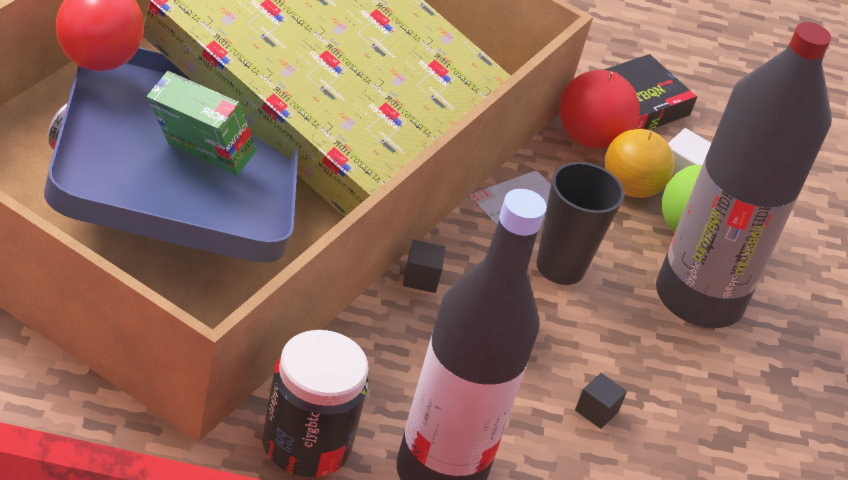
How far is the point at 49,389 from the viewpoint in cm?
140.3

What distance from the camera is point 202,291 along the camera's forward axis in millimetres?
1510

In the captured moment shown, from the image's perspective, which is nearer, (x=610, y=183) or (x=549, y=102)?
(x=610, y=183)

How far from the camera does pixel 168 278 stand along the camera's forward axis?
151.3cm

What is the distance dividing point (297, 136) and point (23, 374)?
33.5 cm

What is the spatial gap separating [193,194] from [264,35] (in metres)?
0.187

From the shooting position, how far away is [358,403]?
1344mm

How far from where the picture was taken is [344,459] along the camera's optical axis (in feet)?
4.564

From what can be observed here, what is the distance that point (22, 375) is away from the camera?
4.621 feet

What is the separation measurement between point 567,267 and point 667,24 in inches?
18.40

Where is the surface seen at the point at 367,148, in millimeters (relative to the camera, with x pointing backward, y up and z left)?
(-1577, 83, 51)

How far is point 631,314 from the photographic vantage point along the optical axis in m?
1.596

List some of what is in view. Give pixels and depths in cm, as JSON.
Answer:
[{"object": "box", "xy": [202, 122], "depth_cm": 147.8}, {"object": "cube", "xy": [424, 266], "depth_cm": 154.6}]

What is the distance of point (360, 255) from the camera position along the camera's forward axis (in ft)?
4.899

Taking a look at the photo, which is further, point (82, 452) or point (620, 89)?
point (620, 89)

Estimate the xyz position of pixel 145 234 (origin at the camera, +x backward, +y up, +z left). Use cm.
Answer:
(-143.8, 0.5, 23.1)

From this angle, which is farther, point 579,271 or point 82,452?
point 579,271

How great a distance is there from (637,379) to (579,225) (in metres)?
0.146
